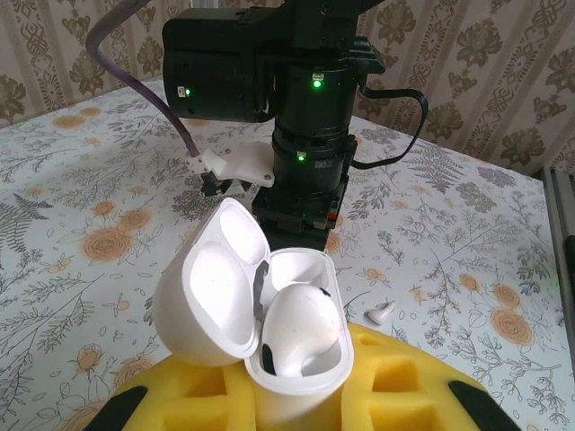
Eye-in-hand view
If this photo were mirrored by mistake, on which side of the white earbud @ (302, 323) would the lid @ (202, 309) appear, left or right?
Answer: right
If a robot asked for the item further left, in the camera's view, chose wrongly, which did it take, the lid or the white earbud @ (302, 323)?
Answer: the white earbud
